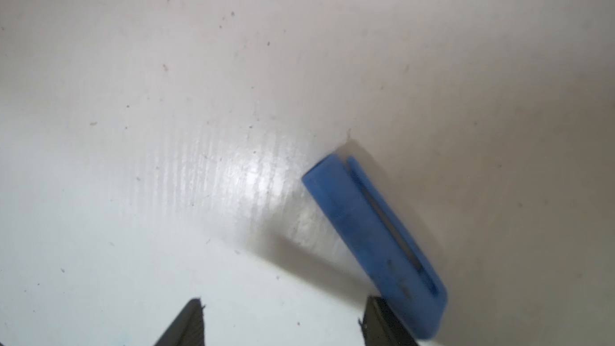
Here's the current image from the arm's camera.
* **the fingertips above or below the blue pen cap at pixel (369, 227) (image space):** below
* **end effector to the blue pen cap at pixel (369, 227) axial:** 10 millimeters
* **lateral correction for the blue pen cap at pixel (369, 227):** right
